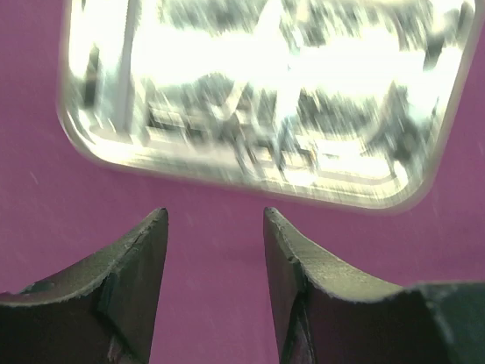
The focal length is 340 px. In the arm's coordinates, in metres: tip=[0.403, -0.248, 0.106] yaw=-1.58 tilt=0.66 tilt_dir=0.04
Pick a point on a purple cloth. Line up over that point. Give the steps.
Purple cloth: at (33, 208)
Spot straight below the gripper: (226, 169)
Gap right in the image ≈ -0.138 m
Gap up in the image ≈ -0.030 m
Image right, in the arm's axes = (cos(yaw), sin(yaw)) = (cos(-1.58), sin(-1.58)) = (-0.009, -1.000)
Image up, in the arm's axes = (-sin(yaw), cos(yaw)) = (1.000, -0.009)
Move = gap right × image right + gap up × image up = -0.138 × (-0.009, -1.000) + (-0.030) × (1.000, -0.009) = (-0.029, 0.138) m
Target = tip + move = (0.403, -0.248) + (-0.029, 0.138) = (0.374, -0.110) m
Distance to move = √((-0.029)² + 0.138²) = 0.141 m
Lined up already (within 0.02 m)? 0.141 ≥ 0.02, so no
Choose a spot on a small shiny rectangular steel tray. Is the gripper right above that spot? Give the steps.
Small shiny rectangular steel tray: at (301, 70)
Spot straight below the gripper: (226, 169)
Gap right in the image ≈ 0.047 m
Gap up in the image ≈ 0.065 m
Image right, in the arm's axes = (cos(yaw), sin(yaw)) = (cos(-1.58), sin(-1.58)) = (-0.009, -1.000)
Image up, in the arm's axes = (-sin(yaw), cos(yaw)) = (1.000, -0.009)
Move = gap right × image right + gap up × image up = 0.047 × (-0.009, -1.000) + 0.065 × (1.000, -0.009) = (0.065, -0.048) m
Target = tip + move = (0.403, -0.248) + (0.065, -0.048) = (0.468, -0.296) m
Distance to move = √(0.065² + (-0.048)²) = 0.081 m
Lined up (within 0.02 m)? 0.081 ≥ 0.02, so no
